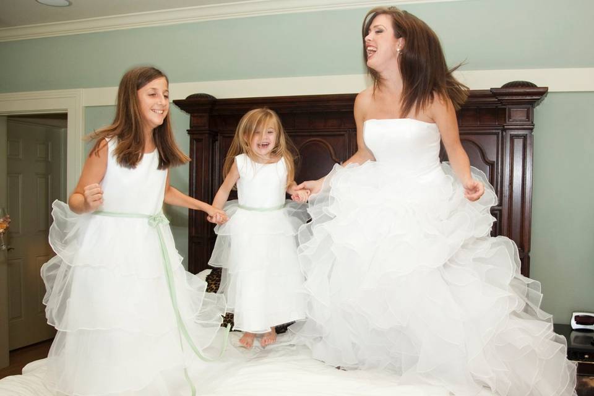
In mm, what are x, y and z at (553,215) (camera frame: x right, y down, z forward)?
(1586, 105, 3139)

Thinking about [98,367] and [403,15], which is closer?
[98,367]

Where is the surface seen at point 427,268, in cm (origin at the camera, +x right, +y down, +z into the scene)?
(48, 26, 186)

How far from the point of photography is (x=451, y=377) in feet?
5.92

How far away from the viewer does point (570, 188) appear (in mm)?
3115

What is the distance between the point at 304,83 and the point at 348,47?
0.38 m

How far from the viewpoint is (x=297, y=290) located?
94.1 inches

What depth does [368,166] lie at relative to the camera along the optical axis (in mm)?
2180

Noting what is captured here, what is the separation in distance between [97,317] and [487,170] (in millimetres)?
2391

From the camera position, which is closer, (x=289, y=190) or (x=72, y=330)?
(x=72, y=330)

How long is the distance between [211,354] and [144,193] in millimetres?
814

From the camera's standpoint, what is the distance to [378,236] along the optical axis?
6.39 feet

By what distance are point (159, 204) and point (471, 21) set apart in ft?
7.73

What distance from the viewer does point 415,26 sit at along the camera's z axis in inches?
81.4

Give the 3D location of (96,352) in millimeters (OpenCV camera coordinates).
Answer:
(-697, 538, 1762)

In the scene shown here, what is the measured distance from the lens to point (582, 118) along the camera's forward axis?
10.2 feet

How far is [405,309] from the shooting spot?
1846 millimetres

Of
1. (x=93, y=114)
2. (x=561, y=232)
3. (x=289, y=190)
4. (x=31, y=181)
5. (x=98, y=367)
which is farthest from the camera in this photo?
(x=31, y=181)

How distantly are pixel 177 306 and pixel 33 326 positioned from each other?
12.5 ft

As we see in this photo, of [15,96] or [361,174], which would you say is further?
[15,96]

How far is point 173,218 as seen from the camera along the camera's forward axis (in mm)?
3803

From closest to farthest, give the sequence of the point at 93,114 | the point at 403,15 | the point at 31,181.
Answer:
1. the point at 403,15
2. the point at 93,114
3. the point at 31,181

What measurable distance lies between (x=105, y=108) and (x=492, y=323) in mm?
3353
